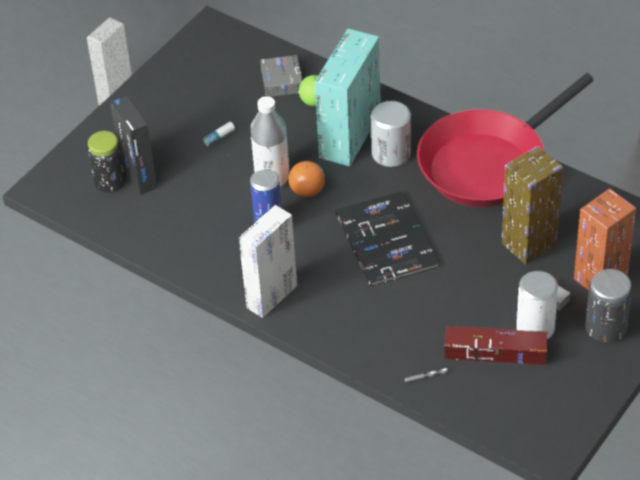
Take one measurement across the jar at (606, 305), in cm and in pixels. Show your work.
Real size: about 7.0 cm
Opposite edges: (588, 303), (629, 308)
Apparent size = sqrt((629 - 588)^2 + (308 - 303)^2) = 41 px
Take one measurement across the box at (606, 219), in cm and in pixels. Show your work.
Real size: about 14.2 cm
Opposite edges: (602, 269), (610, 189)
Apparent size = sqrt((610 - 602)^2 + (269 - 189)^2) = 80 px
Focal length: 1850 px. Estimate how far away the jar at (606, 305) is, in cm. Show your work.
Distance = focal length * real size / apparent size = 1850 * 7.0 / 41 = 315.9 cm
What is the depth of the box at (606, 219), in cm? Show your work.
Distance = focal length * real size / apparent size = 1850 * 14.2 / 80 = 328.4 cm
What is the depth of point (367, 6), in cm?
520.3
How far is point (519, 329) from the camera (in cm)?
325.1
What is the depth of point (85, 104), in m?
4.984
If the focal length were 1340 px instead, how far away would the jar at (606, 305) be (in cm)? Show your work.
Distance = focal length * real size / apparent size = 1340 * 7.0 / 41 = 228.8 cm
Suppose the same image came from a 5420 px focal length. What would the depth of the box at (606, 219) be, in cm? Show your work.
Distance = focal length * real size / apparent size = 5420 * 14.2 / 80 = 962.0 cm
